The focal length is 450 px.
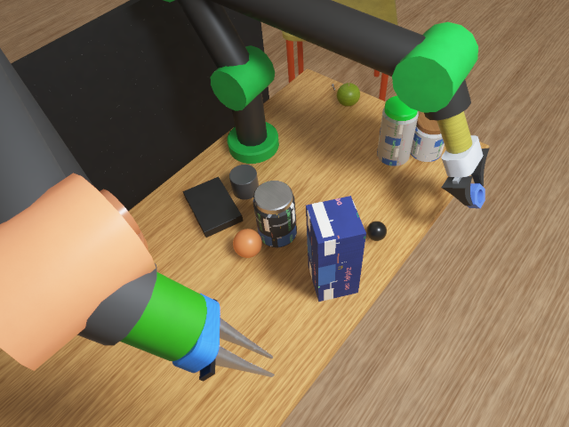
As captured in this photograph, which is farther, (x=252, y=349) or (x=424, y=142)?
(x=424, y=142)

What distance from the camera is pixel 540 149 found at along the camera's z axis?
1.870 metres

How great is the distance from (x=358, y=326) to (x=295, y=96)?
75.1 centimetres

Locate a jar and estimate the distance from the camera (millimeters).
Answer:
(396, 132), 936 millimeters

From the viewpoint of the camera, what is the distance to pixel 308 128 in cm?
111.7

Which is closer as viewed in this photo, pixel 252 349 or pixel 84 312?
pixel 84 312

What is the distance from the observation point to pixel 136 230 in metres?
0.851

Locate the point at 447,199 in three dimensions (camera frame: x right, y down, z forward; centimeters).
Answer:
(34.6, -2.9, 95.4)

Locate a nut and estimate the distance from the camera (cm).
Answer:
[476,195], 77.8 cm

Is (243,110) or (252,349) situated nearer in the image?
(252,349)

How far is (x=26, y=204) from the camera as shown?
354mm

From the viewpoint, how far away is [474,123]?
6.540 ft

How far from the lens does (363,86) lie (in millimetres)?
2202

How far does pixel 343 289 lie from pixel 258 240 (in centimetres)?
18.6

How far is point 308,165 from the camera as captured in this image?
1.041 meters

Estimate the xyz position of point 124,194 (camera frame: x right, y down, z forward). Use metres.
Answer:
(-0.427, -0.051, 1.198)

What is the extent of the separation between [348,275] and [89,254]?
511 mm

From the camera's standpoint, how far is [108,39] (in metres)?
0.947

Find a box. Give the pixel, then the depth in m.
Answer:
(334,247), 0.695 m

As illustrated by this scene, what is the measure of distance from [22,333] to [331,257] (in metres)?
0.475
